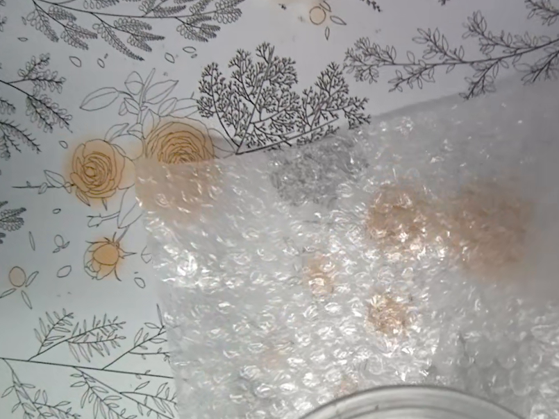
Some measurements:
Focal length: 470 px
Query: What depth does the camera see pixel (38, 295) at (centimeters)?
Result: 26.5 cm
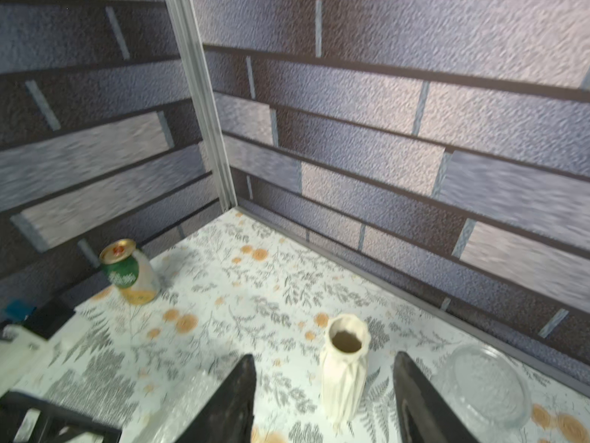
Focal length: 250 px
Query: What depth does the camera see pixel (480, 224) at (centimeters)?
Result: 37.9 cm
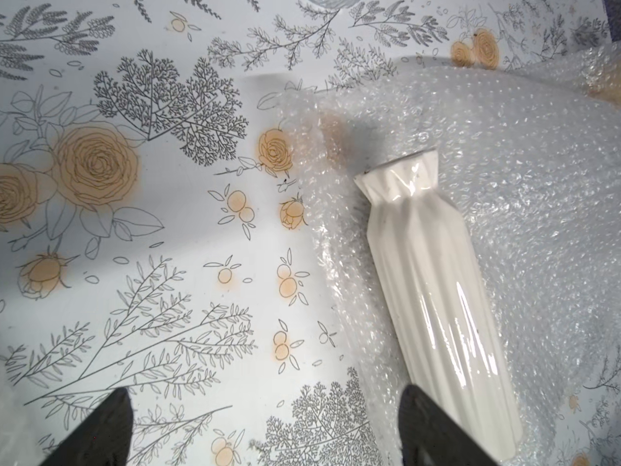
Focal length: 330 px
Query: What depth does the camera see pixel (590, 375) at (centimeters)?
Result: 41.2 cm
